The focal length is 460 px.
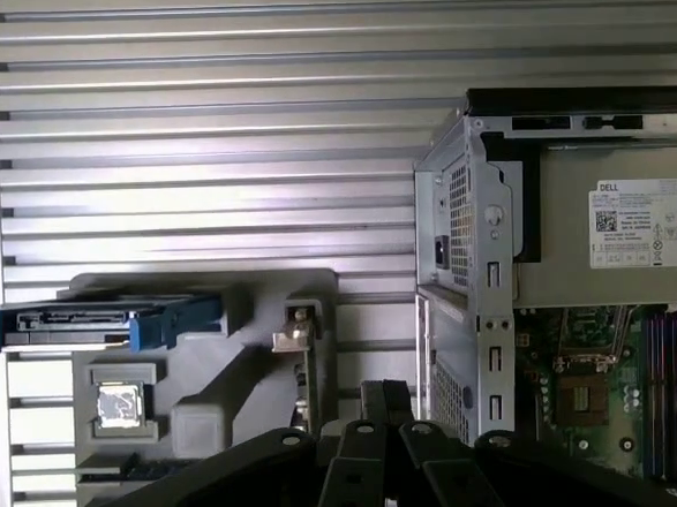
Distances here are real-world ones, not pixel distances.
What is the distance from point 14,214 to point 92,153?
0.08m

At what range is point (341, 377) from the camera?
376 mm

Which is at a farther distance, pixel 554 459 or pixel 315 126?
pixel 315 126

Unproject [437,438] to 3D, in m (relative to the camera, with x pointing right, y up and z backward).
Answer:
(0.026, -0.048, -0.116)

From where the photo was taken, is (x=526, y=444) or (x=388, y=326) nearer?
(x=526, y=444)

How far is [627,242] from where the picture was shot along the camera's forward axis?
21.5cm

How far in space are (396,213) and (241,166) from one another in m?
0.13

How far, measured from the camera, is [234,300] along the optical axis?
0.35 m

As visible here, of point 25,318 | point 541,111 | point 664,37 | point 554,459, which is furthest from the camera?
point 664,37

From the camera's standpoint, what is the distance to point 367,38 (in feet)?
1.22

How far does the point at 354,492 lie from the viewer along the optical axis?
8.6 centimetres

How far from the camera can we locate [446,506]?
81 millimetres

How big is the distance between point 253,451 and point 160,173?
320mm

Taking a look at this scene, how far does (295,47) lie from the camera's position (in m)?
0.37

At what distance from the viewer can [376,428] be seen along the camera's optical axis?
0.12 m

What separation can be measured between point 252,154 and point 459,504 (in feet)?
1.09

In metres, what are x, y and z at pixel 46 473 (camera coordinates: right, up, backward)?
(-0.246, -0.185, -0.382)

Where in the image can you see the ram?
(152, 470)
